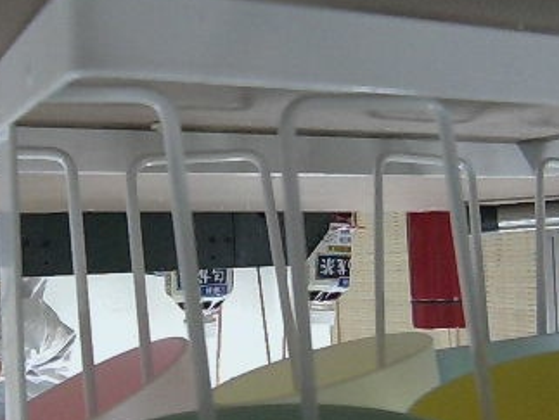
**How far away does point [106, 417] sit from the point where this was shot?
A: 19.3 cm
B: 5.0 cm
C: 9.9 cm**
A

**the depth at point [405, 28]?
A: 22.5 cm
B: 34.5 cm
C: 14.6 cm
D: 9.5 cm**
C

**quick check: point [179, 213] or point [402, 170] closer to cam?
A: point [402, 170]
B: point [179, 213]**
B

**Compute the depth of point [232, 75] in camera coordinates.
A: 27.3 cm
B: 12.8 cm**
B

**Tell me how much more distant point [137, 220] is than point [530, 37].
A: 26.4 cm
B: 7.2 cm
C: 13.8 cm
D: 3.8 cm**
B

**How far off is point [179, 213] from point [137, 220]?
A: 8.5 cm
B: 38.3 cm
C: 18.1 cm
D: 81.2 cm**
A

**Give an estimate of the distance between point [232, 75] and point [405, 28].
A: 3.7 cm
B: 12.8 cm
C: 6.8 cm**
A

